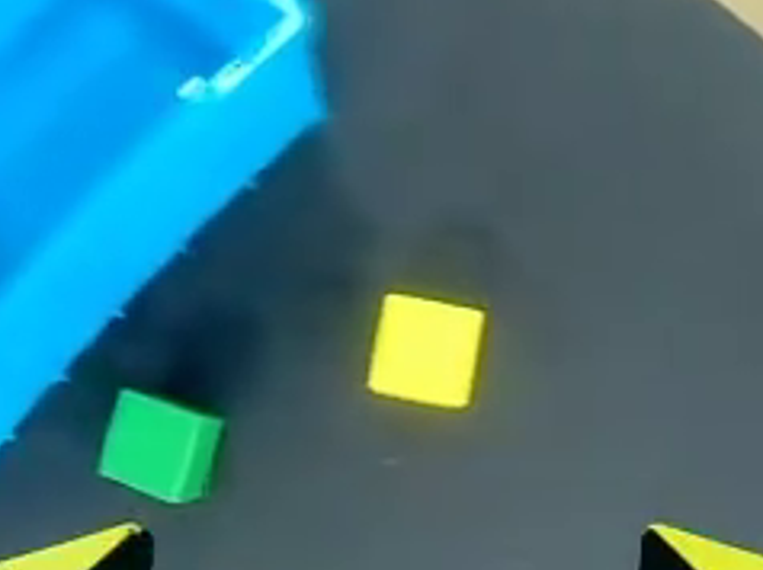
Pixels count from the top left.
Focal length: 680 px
Query: Suppose the yellow cube seen at (424, 350) is dragged straight away from the green cube seen at (165, 449). Which way does it move in the camera's view, left or right? Answer in JSON.
Result: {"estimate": "right"}
Query: Looking through the camera, which side of the green cube seen at (165, 449) does the yellow cube seen at (424, 350) not sit on, right or left? Answer in JSON.
Result: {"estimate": "left"}
